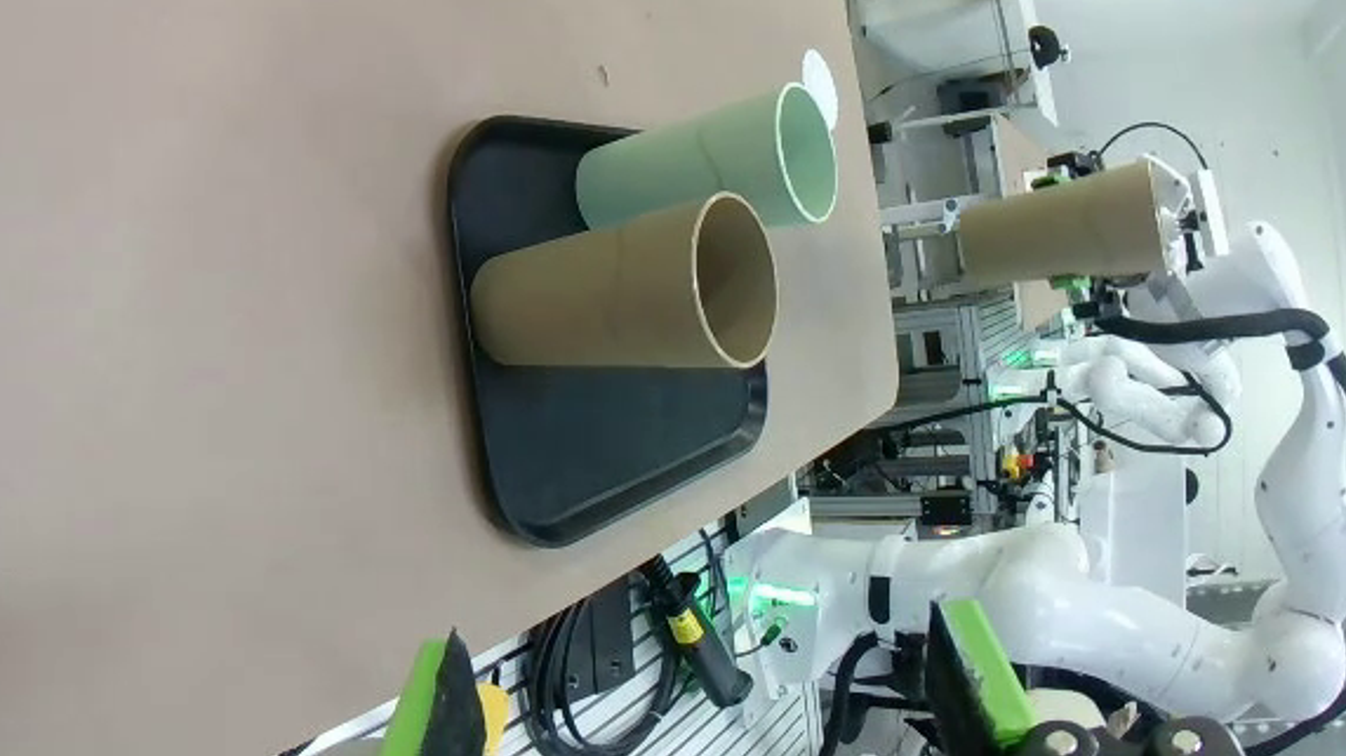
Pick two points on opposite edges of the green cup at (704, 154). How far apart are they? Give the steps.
True size ≈ 16.6 cm
Opposite edges: (584, 156), (833, 153)
Apparent size = √((833 − 584)² + (156 − 153)²) = 249 px
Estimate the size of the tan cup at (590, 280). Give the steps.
True size ≈ 16.9 cm
Opposite edges: (474, 280), (775, 280)
Apparent size = 775 − 474 = 301 px
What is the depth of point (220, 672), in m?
0.321
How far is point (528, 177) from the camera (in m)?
0.531
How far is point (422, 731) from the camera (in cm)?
10.2
